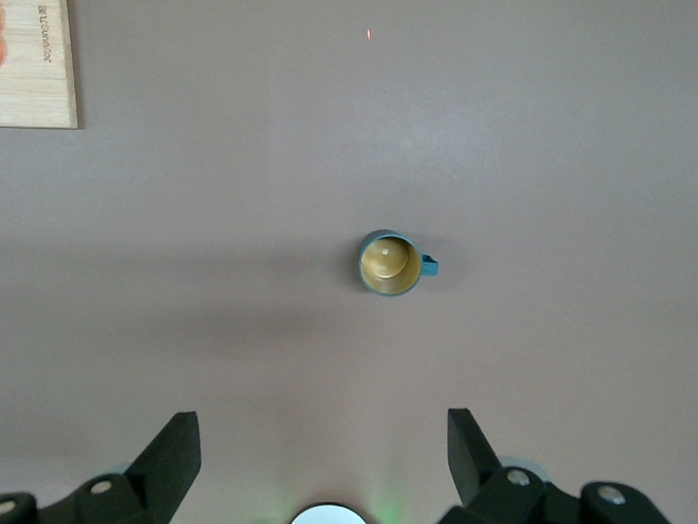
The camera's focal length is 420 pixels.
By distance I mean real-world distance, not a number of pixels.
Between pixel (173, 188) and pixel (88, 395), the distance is 0.375 m.
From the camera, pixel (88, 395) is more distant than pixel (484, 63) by 0.099 m.
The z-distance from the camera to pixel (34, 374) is 0.682 m.
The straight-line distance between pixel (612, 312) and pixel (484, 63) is 0.422 m.
